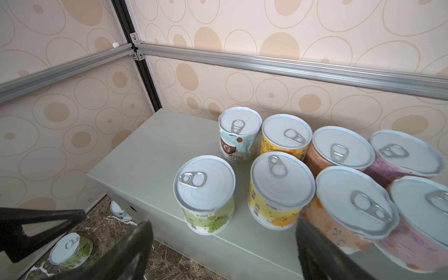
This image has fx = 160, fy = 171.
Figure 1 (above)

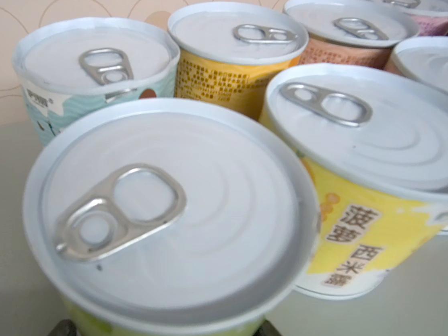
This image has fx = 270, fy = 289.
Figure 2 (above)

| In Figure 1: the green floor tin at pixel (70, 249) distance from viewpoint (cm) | 45.6 |
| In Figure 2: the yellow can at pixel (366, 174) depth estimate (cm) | 8.7 |
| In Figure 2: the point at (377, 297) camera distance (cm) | 13.0 |
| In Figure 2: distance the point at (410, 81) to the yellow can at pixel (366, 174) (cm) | 6.7 |
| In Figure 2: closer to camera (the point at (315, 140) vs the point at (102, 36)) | point at (315, 140) |
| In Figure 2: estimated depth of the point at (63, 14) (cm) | 31.1 |
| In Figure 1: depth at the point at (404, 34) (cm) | 29.4 |
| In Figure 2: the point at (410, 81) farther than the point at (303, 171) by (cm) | 5.1 |
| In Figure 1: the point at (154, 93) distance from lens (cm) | 75.2 |
